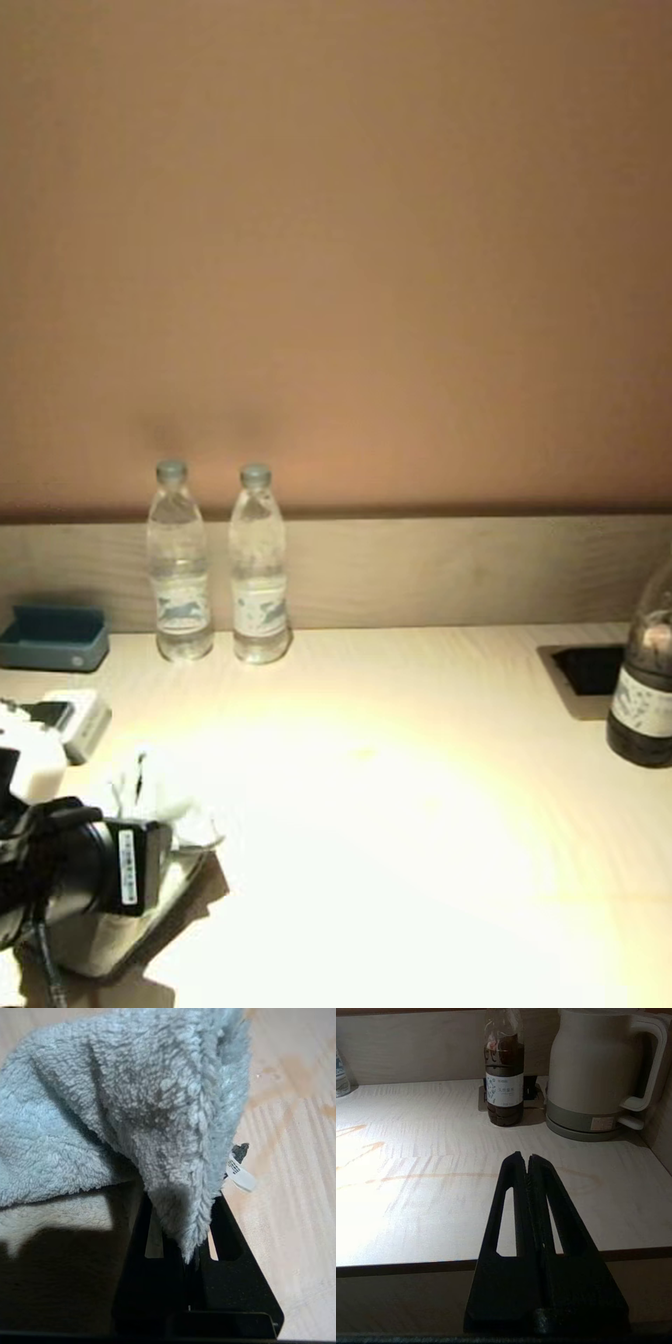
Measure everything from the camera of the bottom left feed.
* **the spot at (9,1125) depth (cm):** 13.3
* **lens-to-spot at (294,1112) distance (cm):** 24.0
* **nearer to lens (the spot at (24,1260) / the spot at (319,1134)):** spot at (24,1260)
* **the spot at (116,1258) distance from lens (cm):** 15.8
* **front-most of the spot at (98,1159), the spot at (233,1176):** spot at (98,1159)
* **point-to-point distance the spot at (233,1176)–the spot at (319,1134) (cm):** 8.6
